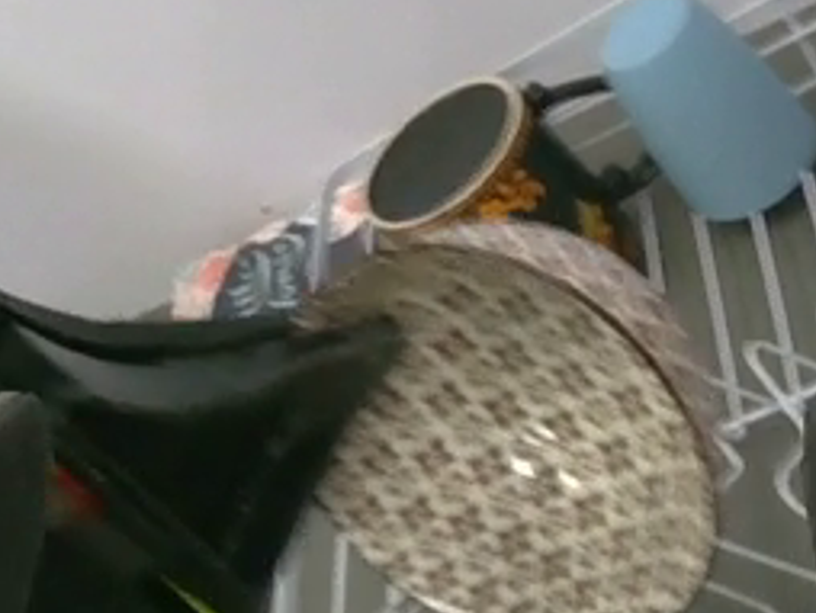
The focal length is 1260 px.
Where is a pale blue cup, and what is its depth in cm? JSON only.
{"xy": [730, 139], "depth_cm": 60.3}
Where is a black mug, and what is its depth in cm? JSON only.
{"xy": [480, 155], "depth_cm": 61.0}
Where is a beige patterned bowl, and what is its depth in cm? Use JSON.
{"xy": [525, 479], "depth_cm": 33.6}
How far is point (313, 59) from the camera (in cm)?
81.7
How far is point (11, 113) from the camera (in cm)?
87.6
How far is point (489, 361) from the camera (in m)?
0.338
